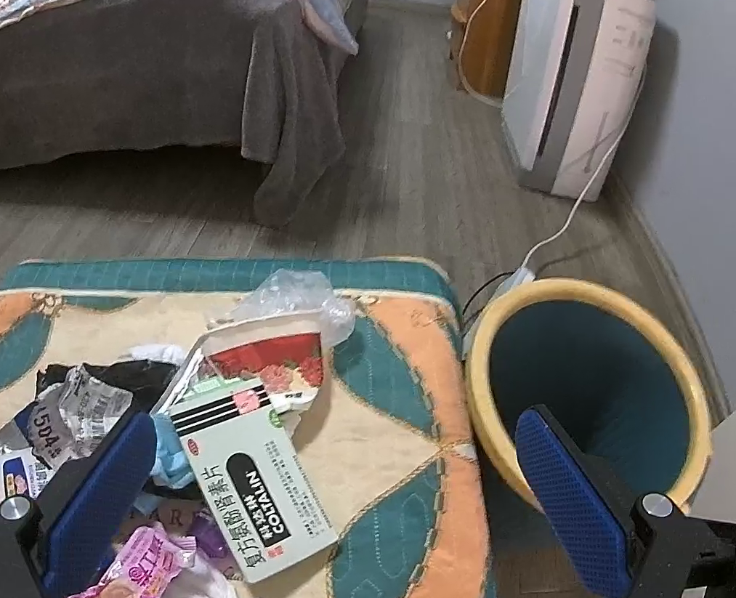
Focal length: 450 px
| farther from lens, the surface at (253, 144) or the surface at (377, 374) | the surface at (253, 144) |
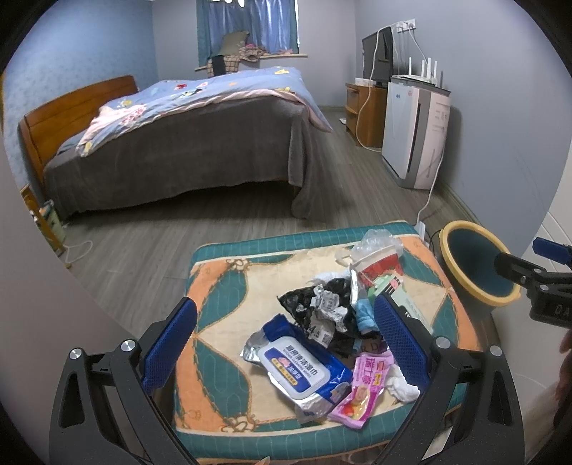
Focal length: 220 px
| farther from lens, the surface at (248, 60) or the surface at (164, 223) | the surface at (248, 60) |
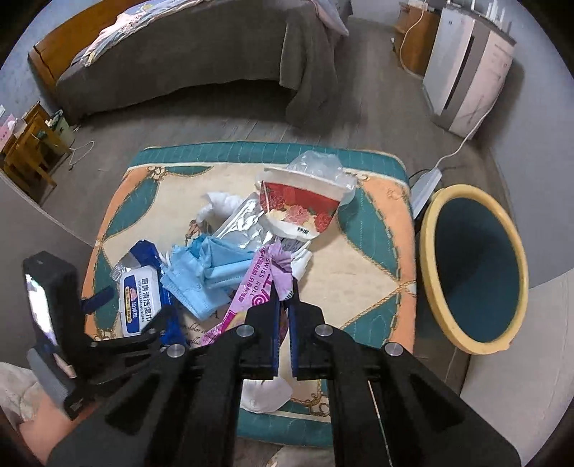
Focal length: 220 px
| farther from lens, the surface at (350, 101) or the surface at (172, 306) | the surface at (350, 101) |
